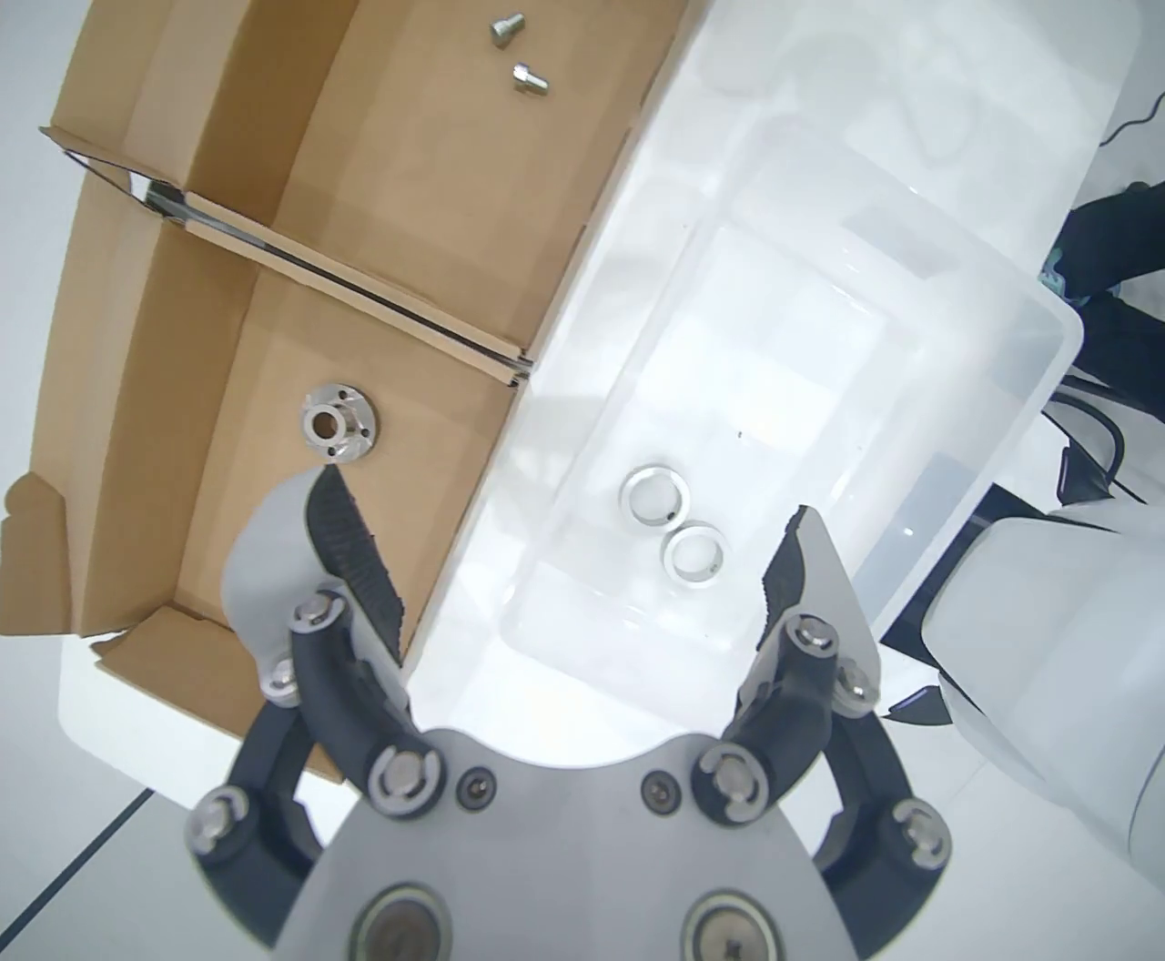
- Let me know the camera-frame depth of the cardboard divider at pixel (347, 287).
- Approximately 23 centimeters
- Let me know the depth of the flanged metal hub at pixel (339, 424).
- Approximately 29 centimeters
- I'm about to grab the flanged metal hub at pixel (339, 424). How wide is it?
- Approximately 5 centimeters
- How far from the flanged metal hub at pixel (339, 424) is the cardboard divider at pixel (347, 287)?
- Approximately 9 centimeters
